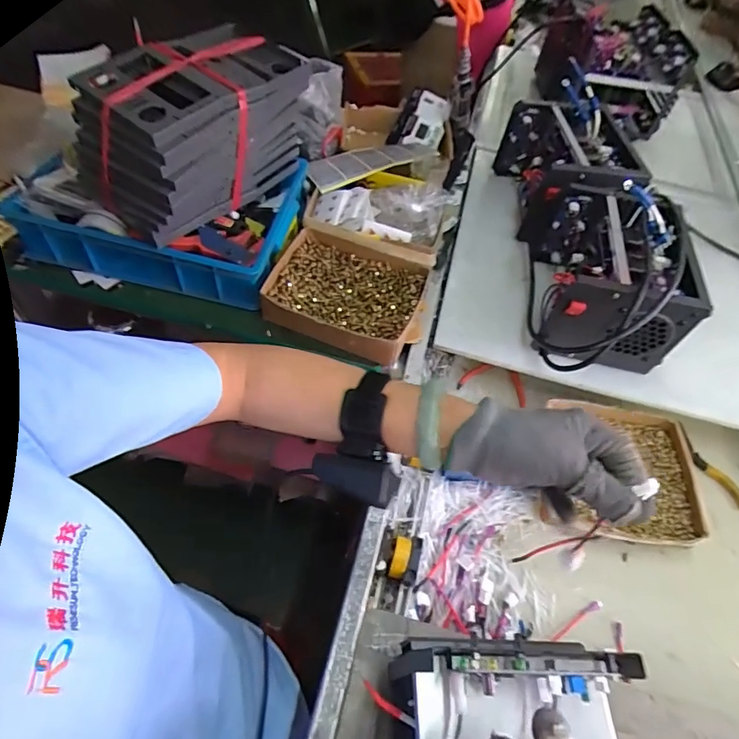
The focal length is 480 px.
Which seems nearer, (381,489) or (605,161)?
(381,489)

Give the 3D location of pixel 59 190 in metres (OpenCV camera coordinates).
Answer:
(-0.448, -0.259, 0.690)

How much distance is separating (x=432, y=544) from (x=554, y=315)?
358 millimetres

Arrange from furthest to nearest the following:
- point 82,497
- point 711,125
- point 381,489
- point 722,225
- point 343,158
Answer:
point 711,125, point 722,225, point 343,158, point 381,489, point 82,497

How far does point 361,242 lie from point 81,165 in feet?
1.299

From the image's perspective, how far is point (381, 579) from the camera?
56.1 centimetres

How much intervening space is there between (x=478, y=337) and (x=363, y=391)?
440 millimetres

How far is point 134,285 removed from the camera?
0.708 metres

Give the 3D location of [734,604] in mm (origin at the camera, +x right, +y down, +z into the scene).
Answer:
(484, 311, 633)

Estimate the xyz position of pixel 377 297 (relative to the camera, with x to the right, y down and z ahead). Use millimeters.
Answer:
(13, -111, 738)

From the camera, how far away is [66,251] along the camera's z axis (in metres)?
0.683

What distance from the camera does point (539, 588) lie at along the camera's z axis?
2.001 ft

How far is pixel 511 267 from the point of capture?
890 millimetres

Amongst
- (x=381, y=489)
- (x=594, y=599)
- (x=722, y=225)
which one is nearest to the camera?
(x=381, y=489)

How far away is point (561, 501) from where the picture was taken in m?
0.366

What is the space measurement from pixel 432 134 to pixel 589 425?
816 mm

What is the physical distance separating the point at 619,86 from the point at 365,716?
1.256 metres

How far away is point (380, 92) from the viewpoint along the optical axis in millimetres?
1801

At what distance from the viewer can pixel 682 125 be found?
1.334 metres

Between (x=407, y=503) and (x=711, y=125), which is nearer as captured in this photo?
(x=407, y=503)

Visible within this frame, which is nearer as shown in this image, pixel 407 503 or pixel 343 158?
pixel 407 503

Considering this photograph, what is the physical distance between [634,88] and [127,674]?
1.329 meters

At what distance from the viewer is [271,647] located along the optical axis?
1.932 ft
